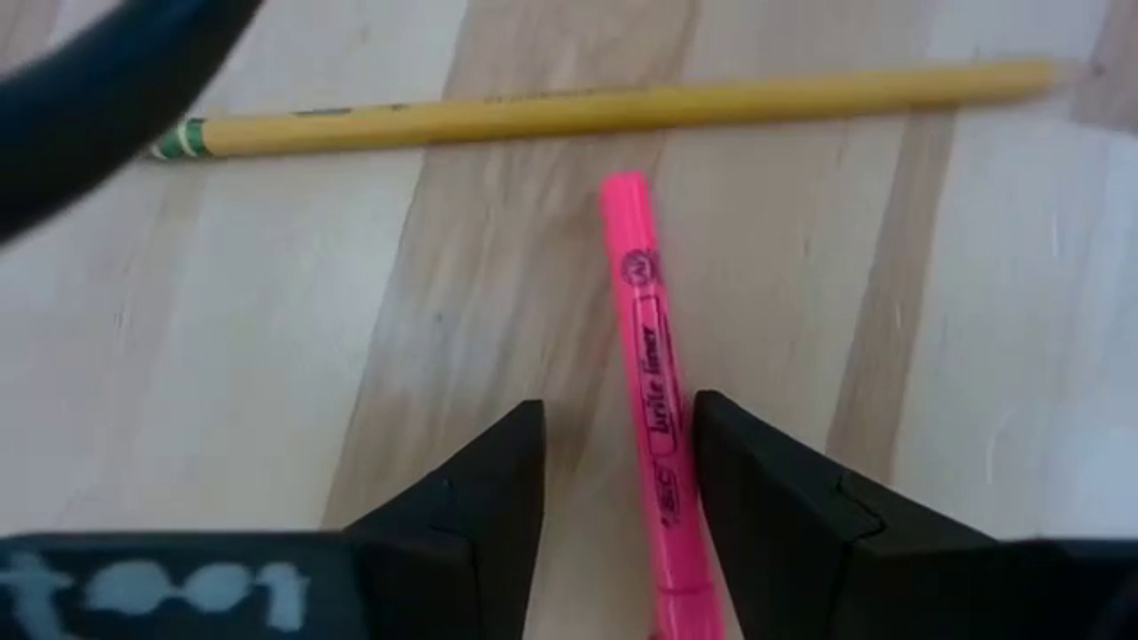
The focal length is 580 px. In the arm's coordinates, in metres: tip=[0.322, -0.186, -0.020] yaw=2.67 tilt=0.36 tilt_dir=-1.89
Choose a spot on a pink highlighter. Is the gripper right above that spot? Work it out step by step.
Pink highlighter: pixel (653, 397)
Spot straight below the gripper: (626, 426)
Gap right in the image ≈ 0.004 m
Gap up in the image ≈ 0.007 m
Image right, in the arm's axes = (cos(yaw), sin(yaw)) = (cos(2.67), sin(2.67)) = (-0.891, 0.454)
Image up, in the arm's axes = (-sin(yaw), cos(yaw)) = (-0.454, -0.891)
Move = gap right · image right + gap up · image up = 0.004 · (-0.891, 0.454) + 0.007 · (-0.454, -0.891) = (-0.007, -0.004) m
Target = tip + move = (0.322, -0.186) + (-0.007, -0.004) = (0.315, -0.190) m
Length of the move = √((-0.007)² + (-0.004)²) = 0.008 m
Lined up (within 0.02 m)? 0.008 < 0.02, so yes
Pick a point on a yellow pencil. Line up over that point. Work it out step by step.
Yellow pencil: pixel (575, 112)
Spot straight below the gripper: (626, 426)
Gap right in the image ≈ -0.008 m
Gap up in the image ≈ 0.054 m
Image right, in the arm's axes = (cos(yaw), sin(yaw)) = (cos(2.67), sin(2.67)) = (-0.891, 0.454)
Image up, in the arm's axes = (-sin(yaw), cos(yaw)) = (-0.454, -0.891)
Move = gap right · image right + gap up · image up = -0.008 · (-0.891, 0.454) + 0.054 · (-0.454, -0.891) = (-0.017, -0.052) m
Target = tip + move = (0.322, -0.186) + (-0.017, -0.052) = (0.305, -0.238) m
Length of the move = √((-0.017)² + (-0.052)²) = 0.055 m
Lined up before moving (within 0.02 m)? 0.055 ≥ 0.02, so no
